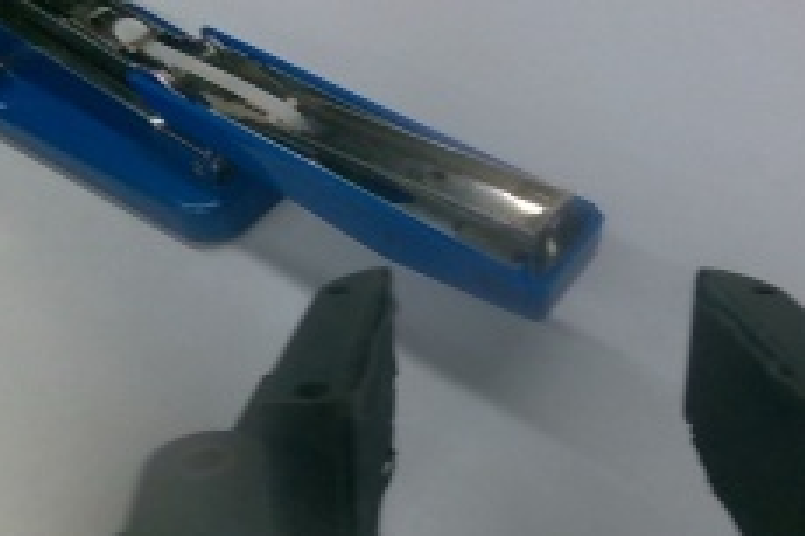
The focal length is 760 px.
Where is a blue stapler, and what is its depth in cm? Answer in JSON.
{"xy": [190, 124], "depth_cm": 17.6}
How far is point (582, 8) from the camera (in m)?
0.25
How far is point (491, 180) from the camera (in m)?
0.15
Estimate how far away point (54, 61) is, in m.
0.20
